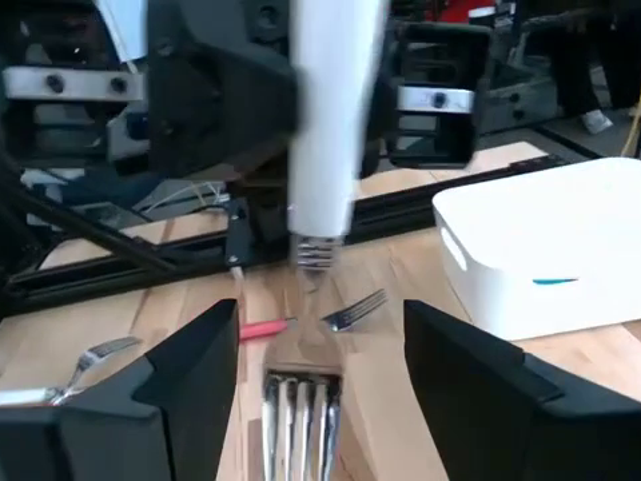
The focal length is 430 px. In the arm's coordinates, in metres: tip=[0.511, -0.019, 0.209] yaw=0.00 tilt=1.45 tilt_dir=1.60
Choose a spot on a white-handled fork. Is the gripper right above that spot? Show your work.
White-handled fork: at (319, 147)
Where the gripper would land: (325, 314)
Gap right in the picture ≈ 0.005 m
Gap up in the picture ≈ 0.005 m
Picture right, in the arm's axes = (cos(yaw), sin(yaw)) = (cos(0.00), sin(0.00)) = (1.000, 0.000)
Picture up, in the arm's axes = (-sin(yaw), cos(yaw)) = (0.000, 1.000)
Move = gap right × picture right + gap up × picture up = 0.005 × (1.000, 0.000) + 0.005 × (0.000, 1.000) = (0.005, 0.005) m
Target = tip + move = (0.511, -0.019) + (0.005, 0.005) = (0.516, -0.014) m
Distance to move = √(0.005² + 0.005²) = 0.007 m
Lined up (within 0.02 m)? 0.007 < 0.02, so yes
